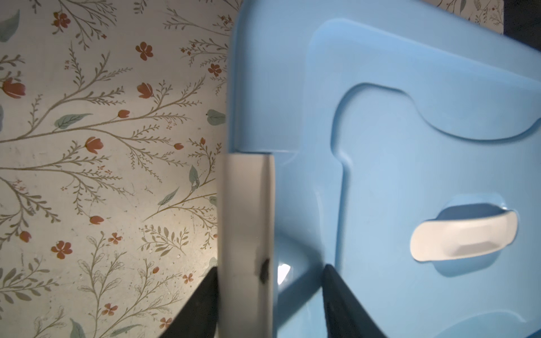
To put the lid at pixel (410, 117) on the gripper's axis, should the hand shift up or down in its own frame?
up

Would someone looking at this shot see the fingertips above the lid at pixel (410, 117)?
no

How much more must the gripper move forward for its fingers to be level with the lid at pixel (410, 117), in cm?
4.4 cm

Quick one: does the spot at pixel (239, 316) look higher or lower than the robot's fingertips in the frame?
lower

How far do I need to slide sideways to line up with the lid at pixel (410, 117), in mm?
79 mm right

